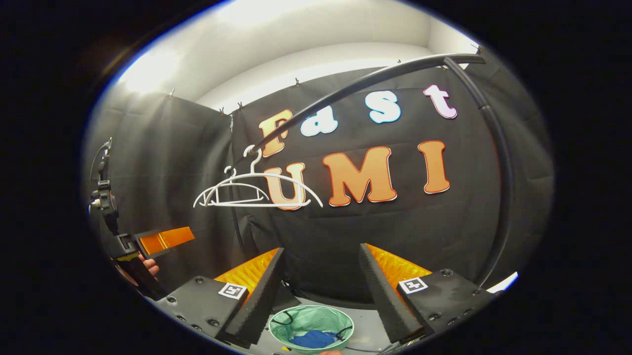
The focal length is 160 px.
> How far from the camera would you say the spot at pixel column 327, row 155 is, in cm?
92.6 centimeters
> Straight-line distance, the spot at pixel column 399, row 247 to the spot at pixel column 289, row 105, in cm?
132.1 centimeters
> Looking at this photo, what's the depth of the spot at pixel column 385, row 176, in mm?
790 millimeters
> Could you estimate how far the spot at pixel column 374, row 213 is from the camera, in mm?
809 millimeters
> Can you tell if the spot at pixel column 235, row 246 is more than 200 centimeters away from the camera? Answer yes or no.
No
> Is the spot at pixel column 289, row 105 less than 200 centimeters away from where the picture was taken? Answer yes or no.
Yes
